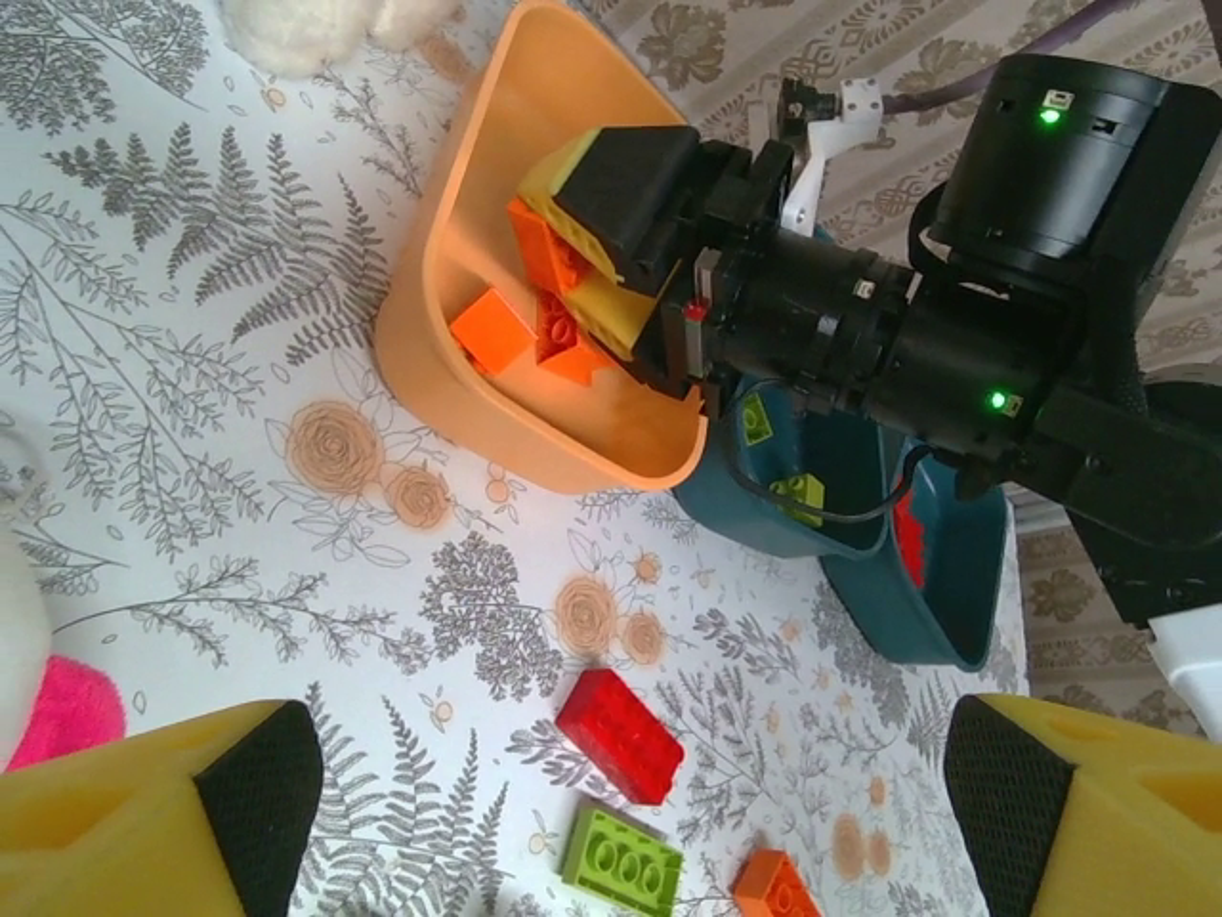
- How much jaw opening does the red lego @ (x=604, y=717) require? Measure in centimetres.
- ~3.4 cm.
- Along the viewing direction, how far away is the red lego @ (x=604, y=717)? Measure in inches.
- ~13.2 in.
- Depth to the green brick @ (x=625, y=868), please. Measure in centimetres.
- ~34.0 cm.
